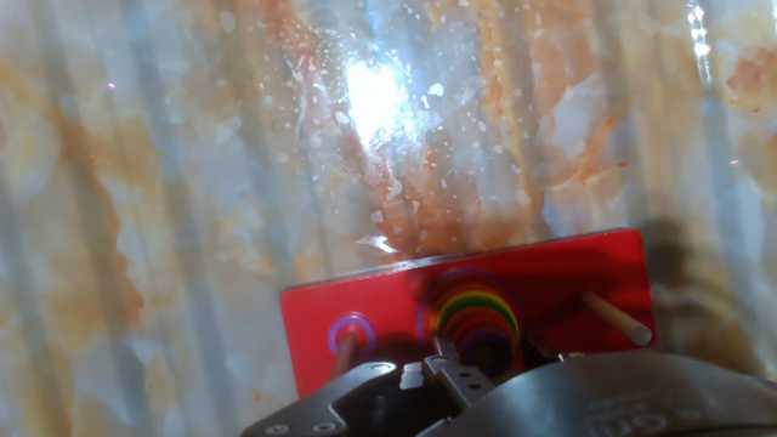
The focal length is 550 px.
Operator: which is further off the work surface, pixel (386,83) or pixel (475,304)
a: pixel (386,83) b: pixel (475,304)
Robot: b: pixel (475,304)
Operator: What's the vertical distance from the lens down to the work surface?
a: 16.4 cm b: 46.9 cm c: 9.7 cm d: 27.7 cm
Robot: d: 27.7 cm
